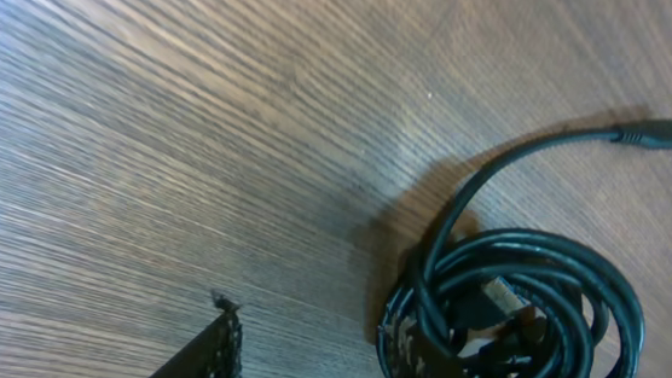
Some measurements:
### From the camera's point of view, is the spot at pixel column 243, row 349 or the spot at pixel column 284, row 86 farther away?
the spot at pixel column 243, row 349

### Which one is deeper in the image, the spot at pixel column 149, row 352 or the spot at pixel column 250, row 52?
the spot at pixel column 149, row 352

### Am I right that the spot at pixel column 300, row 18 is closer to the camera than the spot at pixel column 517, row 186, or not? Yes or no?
yes

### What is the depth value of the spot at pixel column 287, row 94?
5.0in

